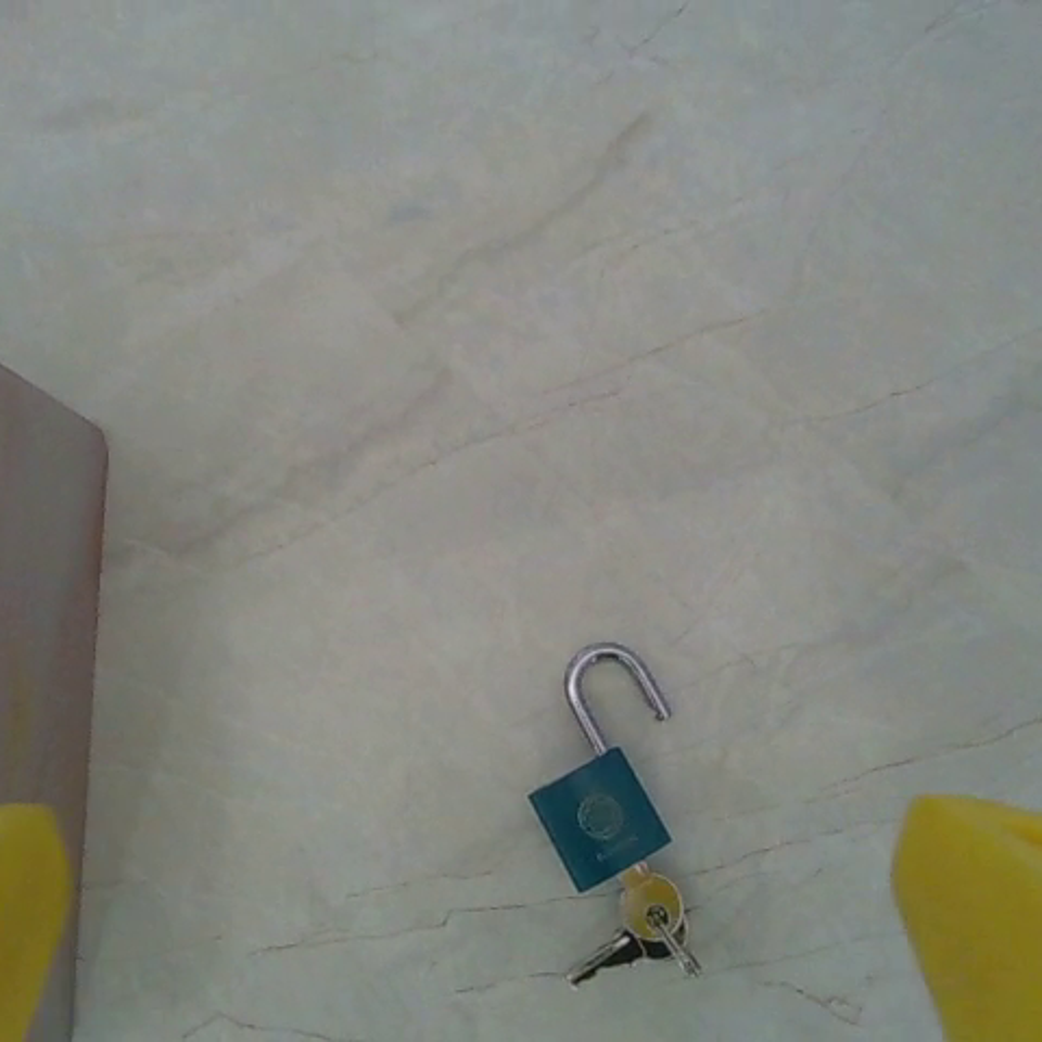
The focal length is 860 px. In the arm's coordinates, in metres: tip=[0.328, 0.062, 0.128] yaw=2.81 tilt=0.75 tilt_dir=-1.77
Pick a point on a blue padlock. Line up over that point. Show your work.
Blue padlock: at (600, 819)
Going straight down, the gripper lands at: (534, 805)
Error right in the picture ≈ 0.015 m
Error up in the picture ≈ -0.003 m
Picture right, in the arm's axes = (cos(yaw), sin(yaw)) = (cos(2.81), sin(2.81)) = (-0.946, 0.326)
Picture up, in the arm's axes = (-sin(yaw), cos(yaw)) = (-0.326, -0.946)
Move = error right × picture right + error up × picture up = 0.015 × (-0.946, 0.326) + (-0.003) × (-0.326, -0.946) = (-0.013, 0.008) m
New position = tip + move = (0.328, 0.062) + (-0.013, 0.008) = (0.315, 0.070) m
Length of the move = √((-0.013)² + 0.008²) = 0.015 m
Already lined up (within 0.02 m)? 0.015 < 0.02, so yes
